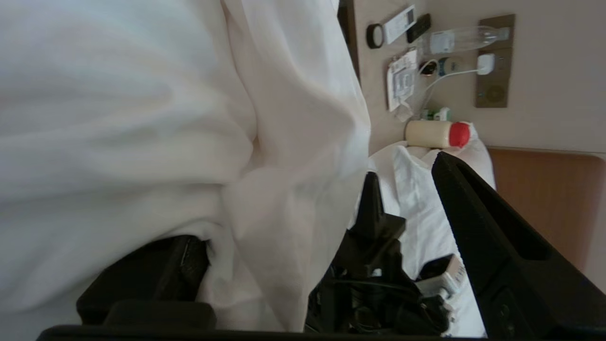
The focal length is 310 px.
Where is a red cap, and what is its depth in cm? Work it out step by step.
Location: (459, 134)
Opposite edges: (458, 146), (460, 122)
Apparent size = √((460 − 458)² + (146 − 122)²) = 24 px
Physical size ≈ 7.2 cm
Distance = focal length × physical size / apparent size = 310 × 7.2 / 24 = 93.0 cm
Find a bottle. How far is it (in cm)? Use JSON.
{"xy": [464, 39], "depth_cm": 92.5}
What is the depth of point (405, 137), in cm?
98.7
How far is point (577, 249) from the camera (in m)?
0.941
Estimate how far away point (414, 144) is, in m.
0.969
